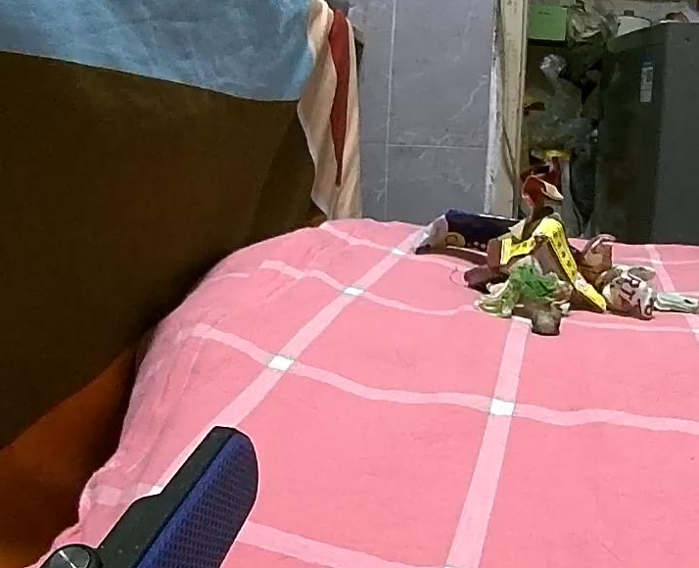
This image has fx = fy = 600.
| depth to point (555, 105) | 1752 mm |
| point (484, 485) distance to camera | 204 mm |
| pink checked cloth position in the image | (500, 483) |
